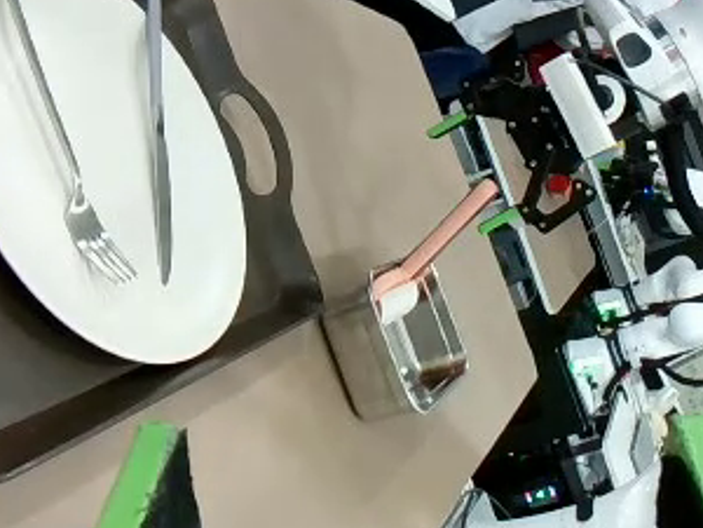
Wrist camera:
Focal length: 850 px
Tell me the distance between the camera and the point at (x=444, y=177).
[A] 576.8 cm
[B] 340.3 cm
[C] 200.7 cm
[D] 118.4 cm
D
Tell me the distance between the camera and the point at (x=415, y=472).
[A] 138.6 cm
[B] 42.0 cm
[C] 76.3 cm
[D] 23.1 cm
C
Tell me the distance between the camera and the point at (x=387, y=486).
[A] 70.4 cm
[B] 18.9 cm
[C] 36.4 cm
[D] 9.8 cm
A
